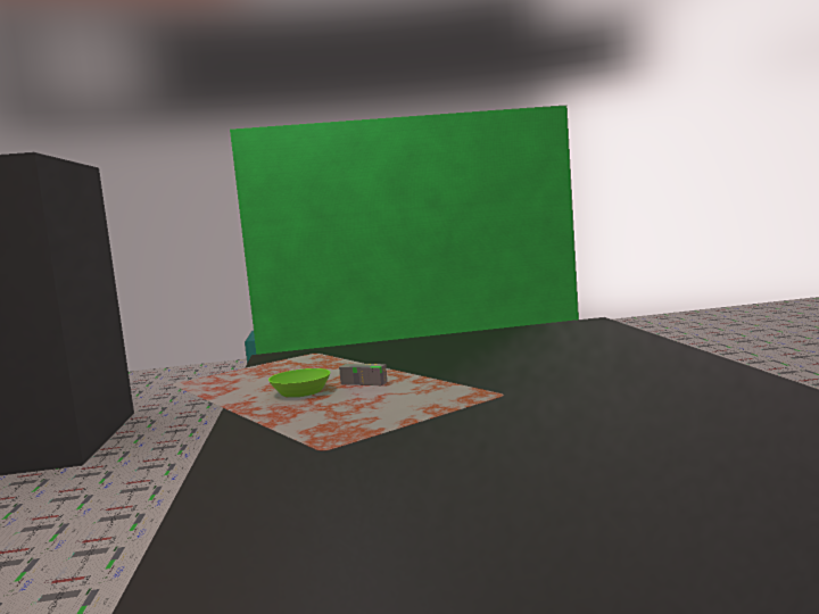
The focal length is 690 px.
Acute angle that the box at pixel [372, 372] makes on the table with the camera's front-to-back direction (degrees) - 64 degrees
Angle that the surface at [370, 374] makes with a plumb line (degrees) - 0 degrees
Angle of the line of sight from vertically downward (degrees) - 82 degrees
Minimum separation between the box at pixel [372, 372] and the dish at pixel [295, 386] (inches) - 0.6 in
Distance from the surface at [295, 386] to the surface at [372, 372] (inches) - 4.4 in
